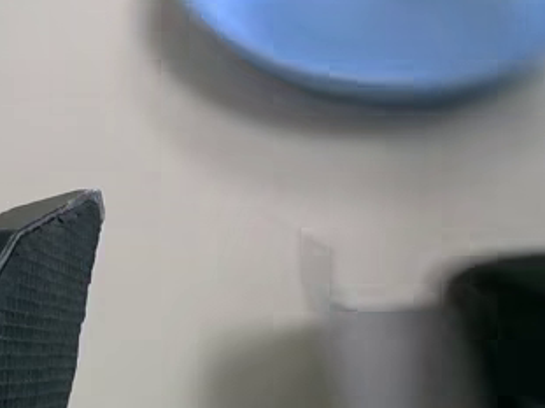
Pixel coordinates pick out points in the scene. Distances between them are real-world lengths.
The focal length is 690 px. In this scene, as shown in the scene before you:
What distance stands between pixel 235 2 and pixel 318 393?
0.161 meters

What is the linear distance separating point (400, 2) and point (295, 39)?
0.054 meters

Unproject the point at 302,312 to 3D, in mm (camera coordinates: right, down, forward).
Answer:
(9, 32, 209)

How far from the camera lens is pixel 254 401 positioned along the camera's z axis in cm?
19.3

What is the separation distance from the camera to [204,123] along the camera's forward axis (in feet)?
0.842

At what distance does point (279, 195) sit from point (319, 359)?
60 millimetres

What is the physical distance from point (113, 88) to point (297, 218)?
9.5cm

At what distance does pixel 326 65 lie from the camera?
26.0 cm

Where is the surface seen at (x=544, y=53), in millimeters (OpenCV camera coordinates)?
(104, -57, 260)

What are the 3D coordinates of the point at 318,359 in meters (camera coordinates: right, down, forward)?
(0.013, 0.044, 0.200)

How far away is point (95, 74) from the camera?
0.902 feet

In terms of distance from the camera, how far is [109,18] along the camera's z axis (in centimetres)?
29.4

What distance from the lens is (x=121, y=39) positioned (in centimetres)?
28.6

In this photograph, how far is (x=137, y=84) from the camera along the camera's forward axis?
0.270 meters

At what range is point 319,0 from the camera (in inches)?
11.42

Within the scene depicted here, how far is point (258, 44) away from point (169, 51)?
0.048 m

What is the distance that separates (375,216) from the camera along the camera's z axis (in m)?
0.230
